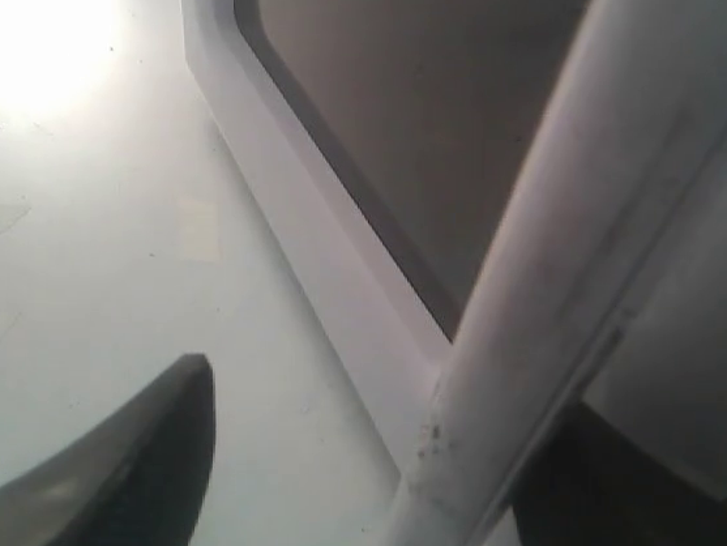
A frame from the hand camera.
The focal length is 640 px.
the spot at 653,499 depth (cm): 7.7
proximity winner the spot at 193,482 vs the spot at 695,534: spot at 695,534
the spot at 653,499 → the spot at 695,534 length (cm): 0.8
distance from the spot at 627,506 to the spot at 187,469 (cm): 6.5
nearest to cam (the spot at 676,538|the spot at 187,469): spot at 676,538
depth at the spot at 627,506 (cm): 7.6
